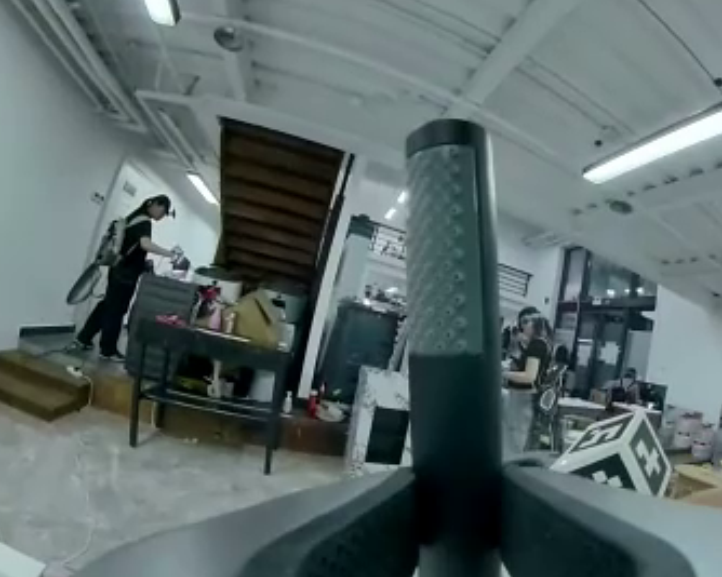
1. Give me the range from the camera to the point at (247, 61).
The point at (247, 61) lies at roughly 7.6 feet from the camera.
2. What distance separates the point at (340, 249) from the camera?
Measured from the camera, the point at (340, 249) is 10.1 feet away.
3. How much farther from the camera is the point at (617, 303) than the point at (429, 106)?
From the camera, the point at (617, 303) is more distant than the point at (429, 106) by 7.3 feet.
4. Depth of the point at (589, 454) from the viewer?
The camera is separated from the point at (589, 454) by 0.6 feet.
5. In this photo, does the point at (426, 85) lie less than 4 feet from the point the shot was taken from?
no
6. What is the distance between the camera and the point at (381, 381)?
The picture puts the point at (381, 381) at a depth of 7.2 feet.
7. Distance from the point at (381, 381) to the point at (426, 85)?
The distance from the point at (426, 85) to the point at (381, 381) is 6.5 feet.
